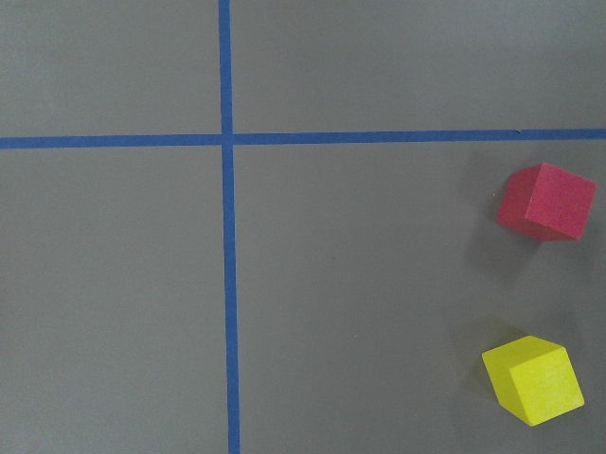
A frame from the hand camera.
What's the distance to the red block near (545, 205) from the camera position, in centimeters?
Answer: approx. 35 cm
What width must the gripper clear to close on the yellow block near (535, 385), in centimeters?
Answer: approx. 7 cm
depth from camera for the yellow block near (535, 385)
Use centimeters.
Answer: approx. 34 cm
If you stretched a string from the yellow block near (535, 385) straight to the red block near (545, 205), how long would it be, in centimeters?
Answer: approx. 14 cm
